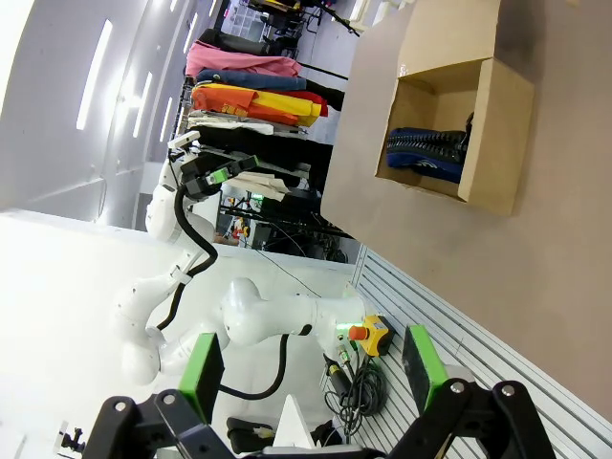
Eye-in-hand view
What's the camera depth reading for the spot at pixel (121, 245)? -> Approx. 68.8 in
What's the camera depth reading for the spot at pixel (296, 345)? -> Approx. 80.8 in
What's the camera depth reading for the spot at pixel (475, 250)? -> Approx. 17.4 in
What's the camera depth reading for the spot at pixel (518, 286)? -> Approx. 14.1 in
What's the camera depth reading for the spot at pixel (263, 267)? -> Approx. 75.6 in
